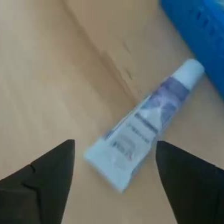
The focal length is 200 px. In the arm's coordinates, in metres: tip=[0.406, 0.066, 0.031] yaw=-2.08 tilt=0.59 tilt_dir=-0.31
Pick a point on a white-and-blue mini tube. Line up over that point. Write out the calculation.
White-and-blue mini tube: pixel (144, 126)
Where the gripper would land: (121, 149)
Offset right in the picture ≈ 0.016 m
Offset up in the picture ≈ 0.015 m
Picture right, in the arm's axes = (cos(yaw), sin(yaw)) = (cos(-2.08), sin(-2.08)) = (-0.487, -0.873)
Picture up, in the arm's axes = (-sin(yaw), cos(yaw)) = (0.873, -0.487)
Move = offset right · picture right + offset up · picture up = 0.016 · (-0.487, -0.873) + 0.015 · (0.873, -0.487) = (0.005, -0.021) m
Target = tip + move = (0.406, 0.066) + (0.005, -0.021) = (0.411, 0.045) m
Distance to move = √(0.005² + (-0.021)²) = 0.022 m
Lined up to begin with (within 0.02 m)? 0.022 ≥ 0.02, so no
